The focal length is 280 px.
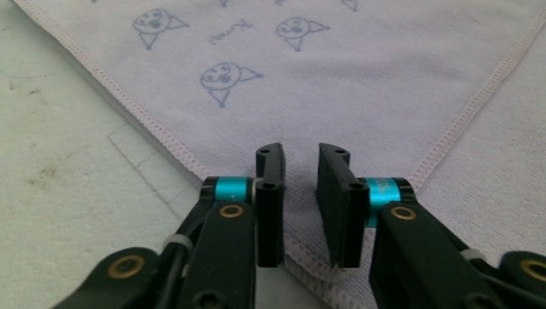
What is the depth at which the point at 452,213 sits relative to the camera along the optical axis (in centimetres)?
11.0

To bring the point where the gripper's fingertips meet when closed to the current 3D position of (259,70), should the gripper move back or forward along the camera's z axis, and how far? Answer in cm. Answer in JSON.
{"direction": "forward", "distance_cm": 2.9}

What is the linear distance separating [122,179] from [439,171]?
0.444 feet

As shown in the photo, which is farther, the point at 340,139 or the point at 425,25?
the point at 425,25

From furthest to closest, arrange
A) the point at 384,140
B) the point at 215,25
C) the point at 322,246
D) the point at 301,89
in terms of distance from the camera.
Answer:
the point at 215,25 → the point at 301,89 → the point at 384,140 → the point at 322,246

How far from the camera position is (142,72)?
14.5cm

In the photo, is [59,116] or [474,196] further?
[59,116]

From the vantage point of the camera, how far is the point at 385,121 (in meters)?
0.12

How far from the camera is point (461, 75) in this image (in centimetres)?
14.7

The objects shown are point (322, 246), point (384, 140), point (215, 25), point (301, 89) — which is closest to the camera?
point (322, 246)

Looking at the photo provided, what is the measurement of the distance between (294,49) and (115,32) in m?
0.10

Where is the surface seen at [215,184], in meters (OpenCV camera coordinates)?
(-0.017, 0.009, 0.082)

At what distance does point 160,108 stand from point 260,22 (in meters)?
0.08

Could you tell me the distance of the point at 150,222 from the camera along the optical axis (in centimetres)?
10.8

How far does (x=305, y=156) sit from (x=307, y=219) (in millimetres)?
25

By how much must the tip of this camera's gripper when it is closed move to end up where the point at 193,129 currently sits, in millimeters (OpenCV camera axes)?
(-42, -18, 1)

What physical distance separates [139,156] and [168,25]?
0.09 m

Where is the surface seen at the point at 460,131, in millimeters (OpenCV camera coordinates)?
(88, -11, 130)

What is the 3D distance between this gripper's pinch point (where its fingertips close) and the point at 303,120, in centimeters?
2.3

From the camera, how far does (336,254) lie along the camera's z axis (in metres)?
0.08

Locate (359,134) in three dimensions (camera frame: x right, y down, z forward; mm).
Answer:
(36, -8, 115)

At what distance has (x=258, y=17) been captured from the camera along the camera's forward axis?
167mm

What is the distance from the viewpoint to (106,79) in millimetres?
144

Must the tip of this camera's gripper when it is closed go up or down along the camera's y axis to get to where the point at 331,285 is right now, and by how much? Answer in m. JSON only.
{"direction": "down", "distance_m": 0.031}

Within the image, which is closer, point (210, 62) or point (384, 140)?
point (384, 140)

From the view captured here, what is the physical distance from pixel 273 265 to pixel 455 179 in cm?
9.0

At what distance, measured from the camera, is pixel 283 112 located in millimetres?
123
